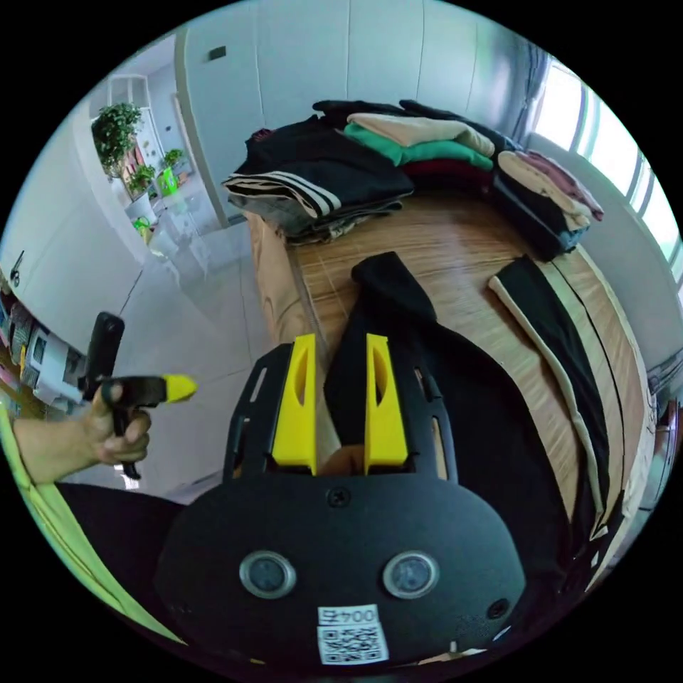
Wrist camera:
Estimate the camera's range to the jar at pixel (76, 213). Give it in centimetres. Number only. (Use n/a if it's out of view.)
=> n/a
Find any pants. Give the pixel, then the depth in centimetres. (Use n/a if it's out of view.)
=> (455, 398), 22.0 centimeters
